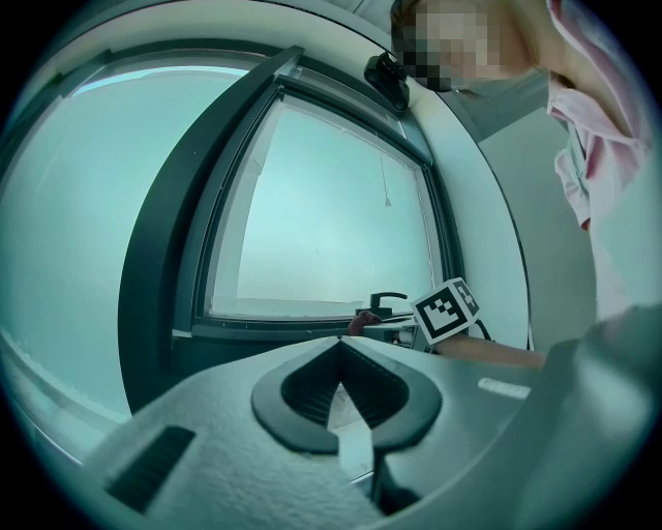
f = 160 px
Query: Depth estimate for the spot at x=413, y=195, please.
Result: 679 millimetres.
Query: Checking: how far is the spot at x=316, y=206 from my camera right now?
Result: 419 millimetres.
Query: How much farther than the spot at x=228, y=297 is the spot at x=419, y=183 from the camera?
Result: 440 millimetres.
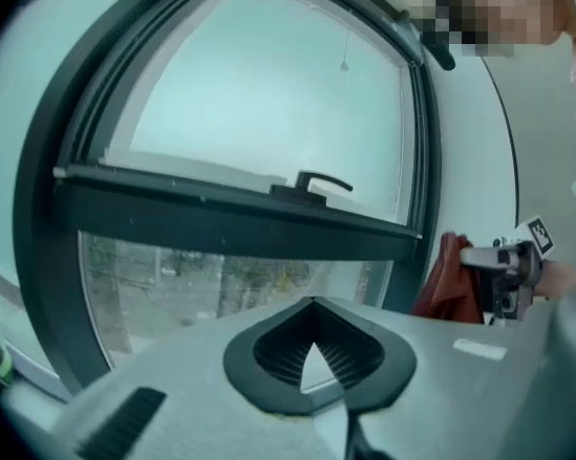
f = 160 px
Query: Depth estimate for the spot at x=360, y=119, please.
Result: 361 millimetres.
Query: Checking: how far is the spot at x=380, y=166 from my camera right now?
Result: 410 millimetres.
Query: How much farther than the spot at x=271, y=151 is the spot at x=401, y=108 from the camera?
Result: 127 millimetres.
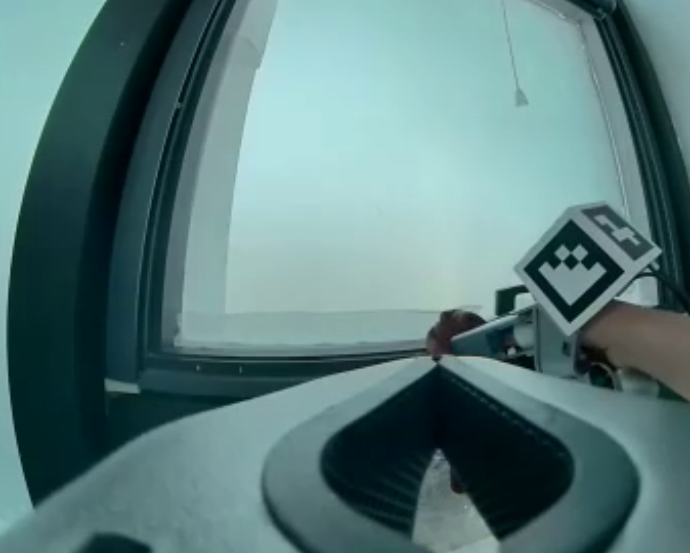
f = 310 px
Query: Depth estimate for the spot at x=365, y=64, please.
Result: 385 millimetres.
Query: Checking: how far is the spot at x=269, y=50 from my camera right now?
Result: 365 millimetres.
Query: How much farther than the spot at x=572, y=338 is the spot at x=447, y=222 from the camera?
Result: 209 millimetres.
